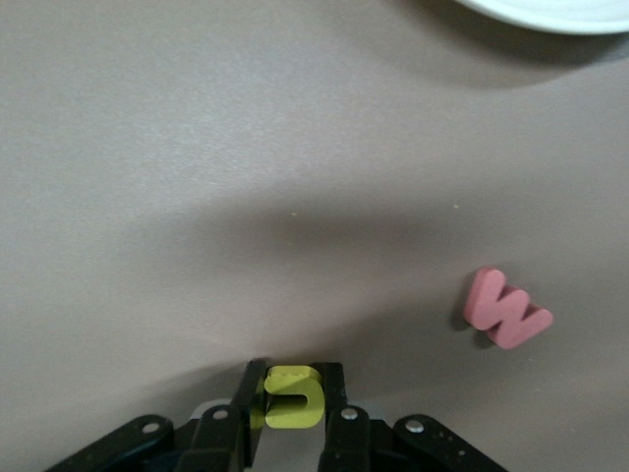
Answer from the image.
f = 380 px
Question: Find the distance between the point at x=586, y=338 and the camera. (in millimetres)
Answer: approximately 167 mm

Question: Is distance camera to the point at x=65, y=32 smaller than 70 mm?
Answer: no

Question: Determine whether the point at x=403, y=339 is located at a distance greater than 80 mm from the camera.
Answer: yes

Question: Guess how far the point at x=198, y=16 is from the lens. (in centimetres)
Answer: approximately 13.7 cm

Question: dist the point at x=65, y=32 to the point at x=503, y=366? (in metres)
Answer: approximately 0.218 m

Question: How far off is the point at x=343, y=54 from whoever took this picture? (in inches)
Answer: approximately 5.6 in

